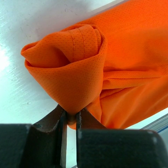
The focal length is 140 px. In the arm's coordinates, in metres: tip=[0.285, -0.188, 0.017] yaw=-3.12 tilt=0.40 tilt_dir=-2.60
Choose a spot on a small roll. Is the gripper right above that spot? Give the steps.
Small roll: at (72, 59)
Spot straight below the gripper: (72, 97)
Gap right in the image ≈ -0.007 m
Gap up in the image ≈ 0.065 m
Image right, in the arm's axes = (cos(yaw), sin(yaw)) = (cos(-3.12), sin(-3.12)) = (-1.000, -0.022)
Image up, in the arm's axes = (-sin(yaw), cos(yaw)) = (0.022, -1.000)
Move = gap right × image right + gap up × image up = -0.007 × (-1.000, -0.022) + 0.065 × (0.022, -1.000) = (0.008, -0.065) m
Goal = tip + move = (0.285, -0.188) + (0.008, -0.065) = (0.293, -0.253) m
Distance to move = √(0.008² + (-0.065)²) = 0.065 m
Lined up (within 0.02 m)? 0.065 ≥ 0.02, so no
